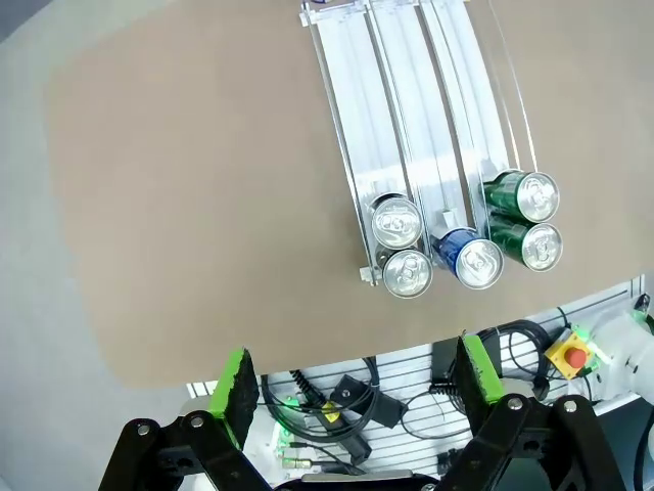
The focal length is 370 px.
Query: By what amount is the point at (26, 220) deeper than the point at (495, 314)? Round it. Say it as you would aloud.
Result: thirty-seven centimetres
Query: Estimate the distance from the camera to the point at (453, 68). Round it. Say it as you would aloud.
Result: forty-four centimetres
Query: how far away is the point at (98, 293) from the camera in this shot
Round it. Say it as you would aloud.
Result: fifty-four centimetres
